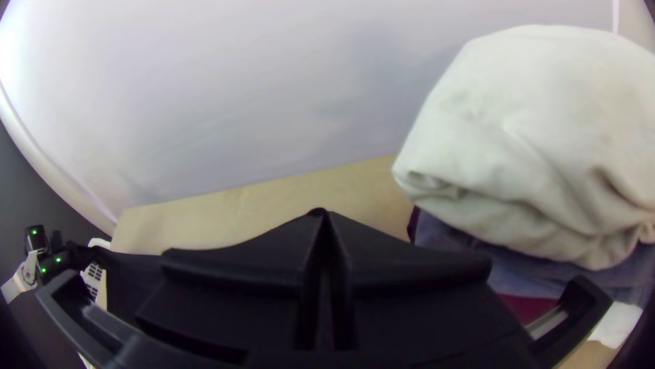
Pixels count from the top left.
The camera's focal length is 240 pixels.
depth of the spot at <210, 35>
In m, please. 0.261 m
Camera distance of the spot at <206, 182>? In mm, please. 507 mm
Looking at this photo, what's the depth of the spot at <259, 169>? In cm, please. 46.6 cm
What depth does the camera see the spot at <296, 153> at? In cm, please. 43.2 cm
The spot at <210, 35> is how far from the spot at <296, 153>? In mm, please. 255 mm
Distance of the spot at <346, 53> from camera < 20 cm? Nope
